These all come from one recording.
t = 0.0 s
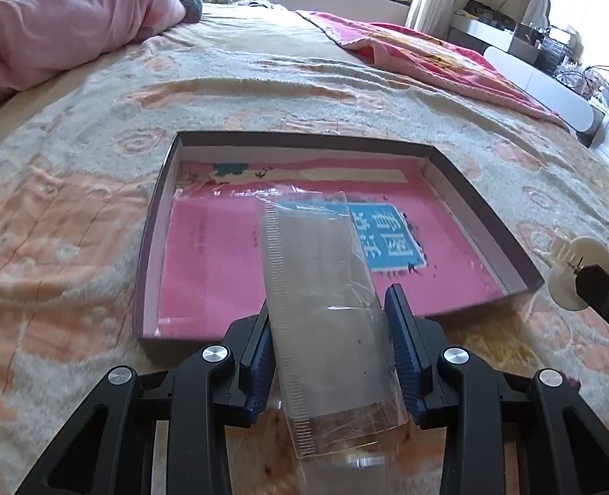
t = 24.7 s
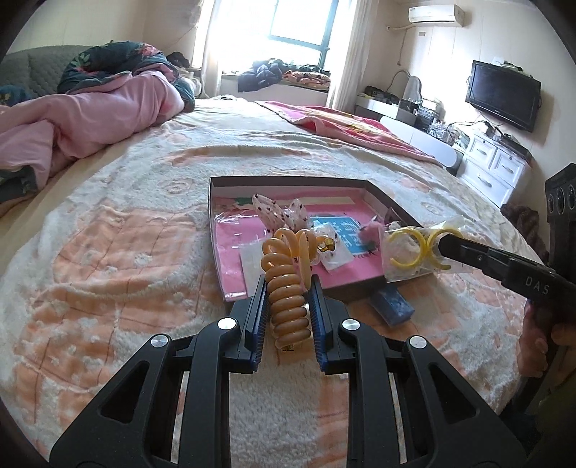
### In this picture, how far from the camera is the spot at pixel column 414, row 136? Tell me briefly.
Looks like 1.765 m.

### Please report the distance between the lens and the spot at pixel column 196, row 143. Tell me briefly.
Maybe 0.540 m.

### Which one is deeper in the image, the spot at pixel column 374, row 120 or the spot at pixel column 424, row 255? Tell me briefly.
The spot at pixel column 374, row 120, I'd say.

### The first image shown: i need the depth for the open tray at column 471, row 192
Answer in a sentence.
I'd estimate 0.309 m.

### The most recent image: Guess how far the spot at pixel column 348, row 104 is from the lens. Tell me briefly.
Around 2.572 m.

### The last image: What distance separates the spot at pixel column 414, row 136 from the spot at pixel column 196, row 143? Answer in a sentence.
I get 2.034 m.

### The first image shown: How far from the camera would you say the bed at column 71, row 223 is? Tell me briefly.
Roughly 0.243 m.

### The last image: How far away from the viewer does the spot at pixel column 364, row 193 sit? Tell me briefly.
Maybe 0.424 m.

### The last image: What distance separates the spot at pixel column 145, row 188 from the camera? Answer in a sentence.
It's roughly 0.339 m from the lens.

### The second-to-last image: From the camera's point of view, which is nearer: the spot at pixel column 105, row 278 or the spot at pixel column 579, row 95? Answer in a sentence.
The spot at pixel column 105, row 278 is the nearer one.

